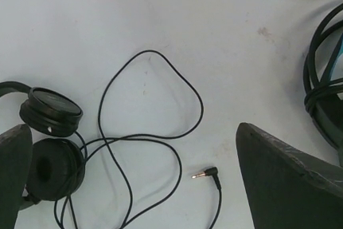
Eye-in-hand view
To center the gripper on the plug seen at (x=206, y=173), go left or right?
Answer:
right
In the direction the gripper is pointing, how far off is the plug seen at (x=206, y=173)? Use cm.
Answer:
7.8
